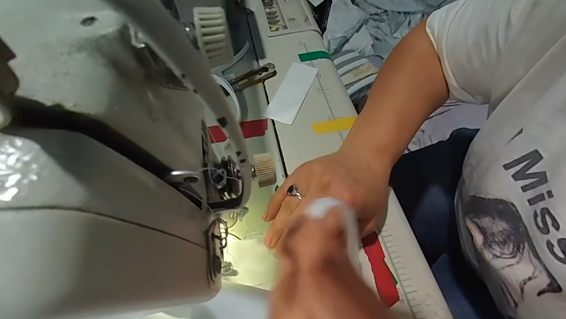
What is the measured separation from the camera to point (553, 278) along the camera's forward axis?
0.196 meters

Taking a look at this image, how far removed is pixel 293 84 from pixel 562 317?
334 mm

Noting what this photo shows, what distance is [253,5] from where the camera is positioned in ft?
1.390

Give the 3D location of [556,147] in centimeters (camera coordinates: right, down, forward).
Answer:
(20.8, -0.9, 18.5)

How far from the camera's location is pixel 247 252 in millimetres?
237

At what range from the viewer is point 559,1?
168 millimetres

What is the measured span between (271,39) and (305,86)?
0.108 m

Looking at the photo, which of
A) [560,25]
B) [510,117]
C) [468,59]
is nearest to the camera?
[560,25]

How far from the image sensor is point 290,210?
0.221 m

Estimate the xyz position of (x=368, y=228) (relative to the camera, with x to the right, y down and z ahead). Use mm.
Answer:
(78, 62, 220)

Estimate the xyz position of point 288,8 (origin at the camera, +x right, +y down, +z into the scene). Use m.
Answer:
(0.009, -0.269, 0.433)

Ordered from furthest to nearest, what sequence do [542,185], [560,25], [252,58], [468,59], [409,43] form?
1. [252,58]
2. [409,43]
3. [468,59]
4. [542,185]
5. [560,25]

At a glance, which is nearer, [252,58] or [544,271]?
[544,271]

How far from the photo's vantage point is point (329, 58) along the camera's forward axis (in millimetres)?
365

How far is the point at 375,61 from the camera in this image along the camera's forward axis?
1381mm

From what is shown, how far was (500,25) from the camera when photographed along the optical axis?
0.207 m

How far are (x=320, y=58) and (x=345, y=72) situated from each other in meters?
0.469

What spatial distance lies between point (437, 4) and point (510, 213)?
1624mm

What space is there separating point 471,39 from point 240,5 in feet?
1.135

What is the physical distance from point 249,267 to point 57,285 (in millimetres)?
181

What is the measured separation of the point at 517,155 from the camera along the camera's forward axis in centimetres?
21.2

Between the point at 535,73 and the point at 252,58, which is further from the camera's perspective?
the point at 252,58
